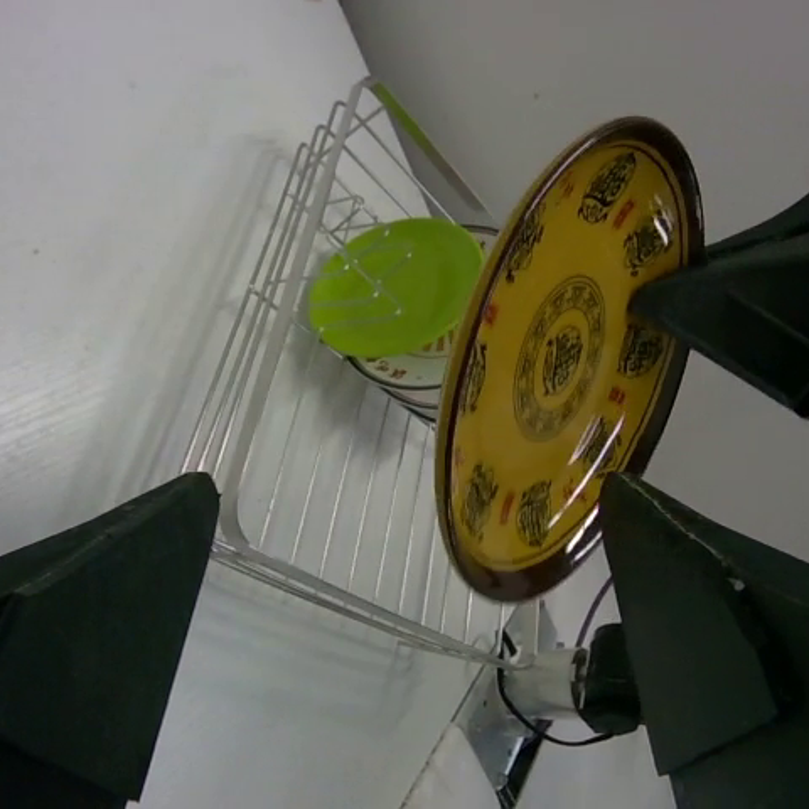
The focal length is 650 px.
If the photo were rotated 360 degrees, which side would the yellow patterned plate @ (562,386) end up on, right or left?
right

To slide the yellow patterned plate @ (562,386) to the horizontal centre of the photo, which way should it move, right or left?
left

